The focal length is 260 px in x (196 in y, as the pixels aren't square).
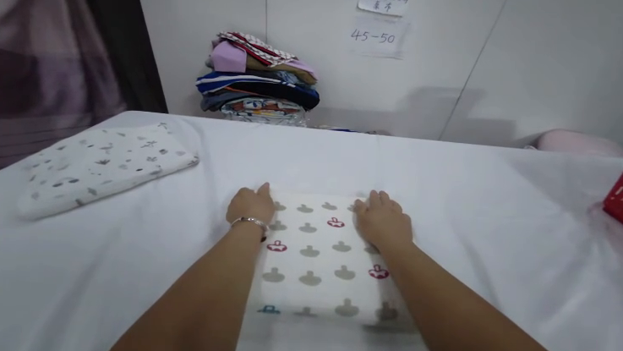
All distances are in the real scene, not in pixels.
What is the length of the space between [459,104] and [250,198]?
138.3 cm

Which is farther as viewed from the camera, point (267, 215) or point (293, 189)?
point (293, 189)

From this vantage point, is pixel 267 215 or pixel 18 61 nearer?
pixel 267 215

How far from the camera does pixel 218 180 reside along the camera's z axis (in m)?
0.613

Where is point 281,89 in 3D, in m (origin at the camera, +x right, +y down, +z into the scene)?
(-0.113, -0.428, 0.931)

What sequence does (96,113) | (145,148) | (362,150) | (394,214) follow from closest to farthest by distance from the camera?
(394,214) < (145,148) < (362,150) < (96,113)

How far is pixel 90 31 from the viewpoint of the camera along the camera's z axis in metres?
1.141

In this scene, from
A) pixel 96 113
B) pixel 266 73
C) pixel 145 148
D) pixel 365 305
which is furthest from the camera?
pixel 96 113

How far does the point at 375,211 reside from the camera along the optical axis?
1.649ft

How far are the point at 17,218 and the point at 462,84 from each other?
5.432ft

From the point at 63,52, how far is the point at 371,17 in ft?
4.390

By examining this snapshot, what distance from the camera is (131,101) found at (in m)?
1.616

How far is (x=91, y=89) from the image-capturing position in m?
1.253

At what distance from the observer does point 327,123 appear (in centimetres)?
143.2

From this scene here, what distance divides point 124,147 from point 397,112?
1.270 m

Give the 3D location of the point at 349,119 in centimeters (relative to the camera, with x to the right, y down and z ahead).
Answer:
(21.8, -41.5, 142.7)

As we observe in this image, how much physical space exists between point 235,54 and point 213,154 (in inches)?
20.16

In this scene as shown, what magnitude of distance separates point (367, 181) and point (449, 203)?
0.192 metres

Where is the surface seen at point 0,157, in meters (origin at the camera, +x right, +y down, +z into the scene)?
(-1.299, -0.106, 1.142)

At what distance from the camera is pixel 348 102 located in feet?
4.377

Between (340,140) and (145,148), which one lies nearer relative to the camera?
(145,148)

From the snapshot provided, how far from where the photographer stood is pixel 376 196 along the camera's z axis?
55.5cm

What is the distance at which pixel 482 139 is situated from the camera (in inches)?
60.44
